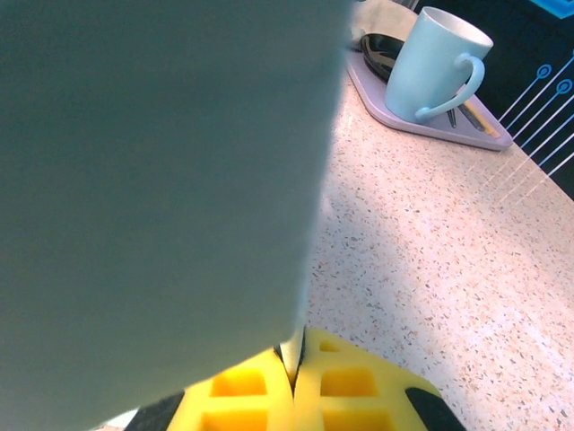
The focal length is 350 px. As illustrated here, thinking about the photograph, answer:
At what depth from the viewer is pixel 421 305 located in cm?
24.2

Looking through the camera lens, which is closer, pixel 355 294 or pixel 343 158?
pixel 355 294

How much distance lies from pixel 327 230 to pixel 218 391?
0.198 m

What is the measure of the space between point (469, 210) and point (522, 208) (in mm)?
86

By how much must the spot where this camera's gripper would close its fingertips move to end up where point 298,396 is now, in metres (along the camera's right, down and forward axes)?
(0.000, -0.004, -0.033)

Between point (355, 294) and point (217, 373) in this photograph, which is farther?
point (355, 294)

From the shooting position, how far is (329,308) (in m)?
0.217

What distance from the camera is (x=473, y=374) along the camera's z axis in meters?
0.218

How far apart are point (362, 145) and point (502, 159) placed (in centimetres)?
21.6

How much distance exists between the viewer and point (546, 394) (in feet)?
0.742

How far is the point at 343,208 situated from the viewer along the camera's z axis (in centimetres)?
28.2

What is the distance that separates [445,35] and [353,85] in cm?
12.9

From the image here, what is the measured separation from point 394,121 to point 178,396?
0.383 m

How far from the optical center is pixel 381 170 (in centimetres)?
33.8

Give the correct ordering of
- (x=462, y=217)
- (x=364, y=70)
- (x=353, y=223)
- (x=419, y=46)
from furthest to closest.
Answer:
1. (x=364, y=70)
2. (x=419, y=46)
3. (x=462, y=217)
4. (x=353, y=223)

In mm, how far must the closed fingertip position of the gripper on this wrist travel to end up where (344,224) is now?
185

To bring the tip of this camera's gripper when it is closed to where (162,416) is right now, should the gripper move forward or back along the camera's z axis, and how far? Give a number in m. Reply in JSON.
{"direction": "back", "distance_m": 0.038}

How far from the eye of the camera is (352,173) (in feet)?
1.046

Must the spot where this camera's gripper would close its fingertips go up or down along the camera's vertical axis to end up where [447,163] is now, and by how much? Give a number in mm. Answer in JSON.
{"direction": "up", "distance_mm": 96}

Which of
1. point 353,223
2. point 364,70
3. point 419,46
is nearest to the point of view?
point 353,223

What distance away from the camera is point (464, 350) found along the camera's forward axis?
0.228m

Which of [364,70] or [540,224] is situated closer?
[540,224]

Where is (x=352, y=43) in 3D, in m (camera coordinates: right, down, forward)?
(0.094, -0.254, 0.506)

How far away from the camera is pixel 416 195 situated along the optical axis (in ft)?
1.076

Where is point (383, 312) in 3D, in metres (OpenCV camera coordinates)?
(0.062, 0.061, 0.228)

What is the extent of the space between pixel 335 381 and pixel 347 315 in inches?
6.00

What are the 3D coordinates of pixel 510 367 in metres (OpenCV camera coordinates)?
(0.148, 0.099, 0.231)
